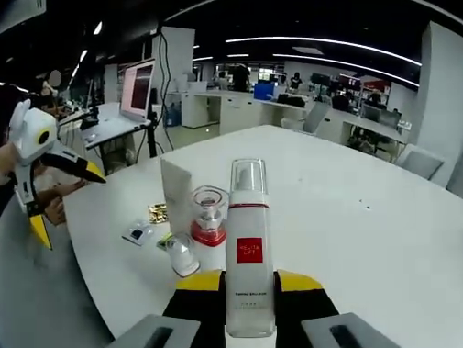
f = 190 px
width of the white bottle - 1.0 in
the white bottle z distance from camera - 4.4 in
